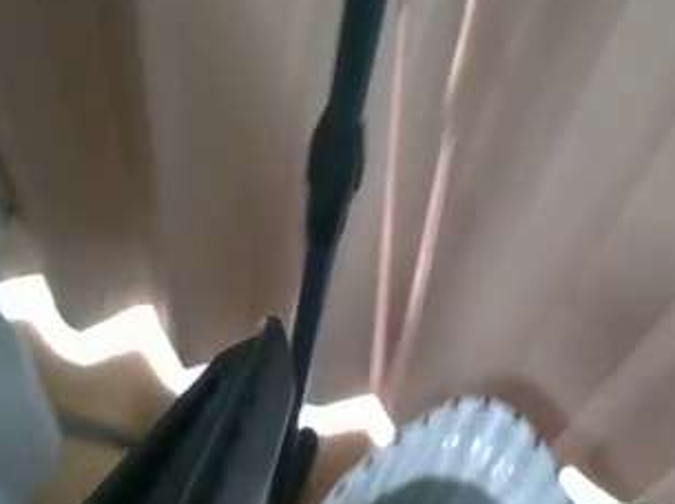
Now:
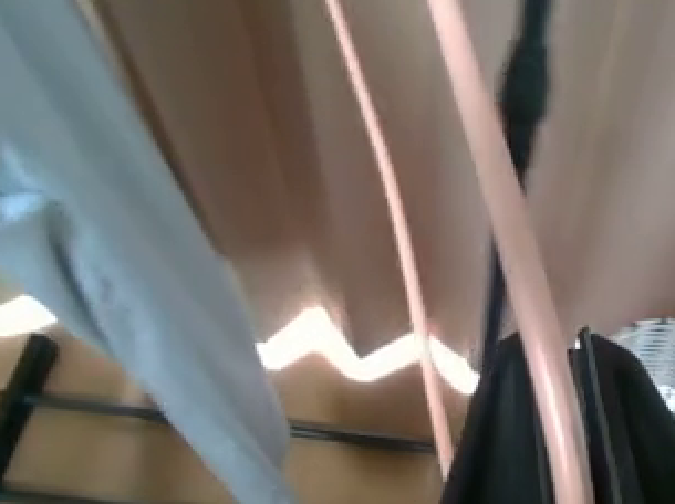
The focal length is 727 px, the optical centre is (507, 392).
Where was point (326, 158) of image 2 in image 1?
[161, 160]
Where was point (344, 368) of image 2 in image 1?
[161, 373]
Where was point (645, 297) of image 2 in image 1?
[491, 369]
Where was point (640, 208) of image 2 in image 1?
[489, 283]
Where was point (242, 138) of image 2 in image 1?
[74, 115]
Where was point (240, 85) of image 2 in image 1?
[76, 60]
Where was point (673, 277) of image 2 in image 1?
[516, 354]
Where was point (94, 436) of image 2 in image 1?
out of view
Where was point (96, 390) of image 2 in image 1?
out of view
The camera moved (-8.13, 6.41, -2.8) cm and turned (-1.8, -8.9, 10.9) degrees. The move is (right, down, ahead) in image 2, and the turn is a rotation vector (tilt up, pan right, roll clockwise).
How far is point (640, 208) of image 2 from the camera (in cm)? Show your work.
Match in image 1: (489, 283)
Lens distortion: small
Corrected for the turn = (489, 283) rotated by (1.8, 8.9, -10.9) degrees = (579, 254)
Shift in x = 579 - 640 = -61 px
Pixels from centre = 579 - 507 = 72 px
Depth = (focal length · move right - pixels from centre · move ahead) / shift = (727 · (-8.13) - 72 · (-2.8)) / (-61) = (-5910.51 - (-201.6)) / (-61) = -5708.91 / (-61) = 93.6 cm
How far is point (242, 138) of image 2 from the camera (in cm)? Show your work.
Match in image 1: (74, 115)
Lens distortion: too large to triangulate
Estimated depth ≈ 89.8 cm
